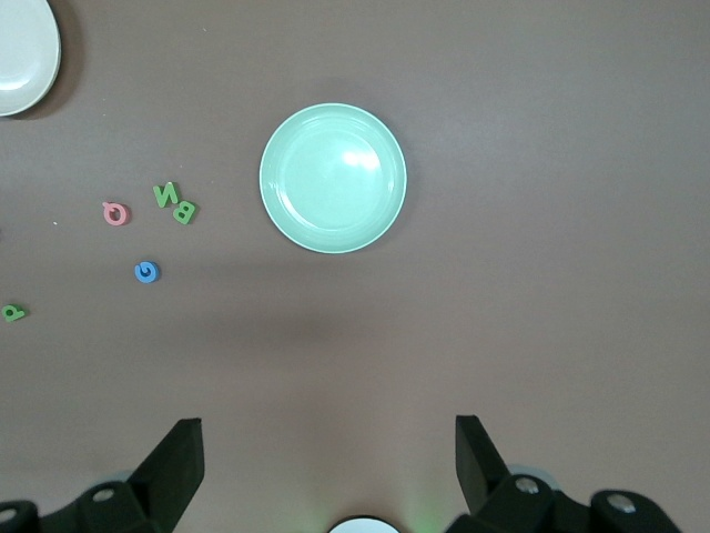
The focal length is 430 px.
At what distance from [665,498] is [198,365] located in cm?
75.3

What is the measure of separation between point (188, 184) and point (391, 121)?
29.9 cm

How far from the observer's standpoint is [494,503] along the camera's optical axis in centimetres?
10.0

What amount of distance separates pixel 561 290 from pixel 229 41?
575mm

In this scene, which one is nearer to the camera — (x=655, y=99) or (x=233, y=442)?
(x=655, y=99)

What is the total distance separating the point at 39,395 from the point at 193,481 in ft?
2.349

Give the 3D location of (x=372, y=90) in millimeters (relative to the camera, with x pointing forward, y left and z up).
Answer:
(576, -20, 239)

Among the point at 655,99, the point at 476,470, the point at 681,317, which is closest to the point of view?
the point at 476,470

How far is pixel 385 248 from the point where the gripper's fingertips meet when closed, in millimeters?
460

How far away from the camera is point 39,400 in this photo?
680 millimetres

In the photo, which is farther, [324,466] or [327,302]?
[324,466]

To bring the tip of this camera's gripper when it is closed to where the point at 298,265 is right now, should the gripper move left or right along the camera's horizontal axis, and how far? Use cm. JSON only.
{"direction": "left", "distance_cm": 7.4}

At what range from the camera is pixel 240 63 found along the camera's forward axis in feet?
1.893

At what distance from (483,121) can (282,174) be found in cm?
28.2

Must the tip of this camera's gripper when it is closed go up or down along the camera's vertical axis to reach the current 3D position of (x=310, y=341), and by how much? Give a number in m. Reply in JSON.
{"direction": "down", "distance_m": 0.049}

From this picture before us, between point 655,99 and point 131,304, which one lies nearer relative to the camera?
point 655,99

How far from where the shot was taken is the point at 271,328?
64.1 cm

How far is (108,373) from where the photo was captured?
0.666 m

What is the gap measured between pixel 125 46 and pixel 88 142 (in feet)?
0.471

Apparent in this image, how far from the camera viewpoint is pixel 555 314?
24.38 inches

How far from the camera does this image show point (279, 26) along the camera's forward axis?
566 mm

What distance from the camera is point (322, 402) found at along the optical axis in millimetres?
659

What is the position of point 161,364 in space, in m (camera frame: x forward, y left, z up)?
(0.660, 0.303, -0.149)

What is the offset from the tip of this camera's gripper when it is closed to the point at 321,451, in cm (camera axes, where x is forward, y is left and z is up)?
(51.0, 4.7, -22.8)

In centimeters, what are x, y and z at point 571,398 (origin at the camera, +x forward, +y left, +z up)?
(64.1, -32.2, -19.5)

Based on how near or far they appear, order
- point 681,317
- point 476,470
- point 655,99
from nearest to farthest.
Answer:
point 476,470 → point 655,99 → point 681,317

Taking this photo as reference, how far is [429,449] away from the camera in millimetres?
665
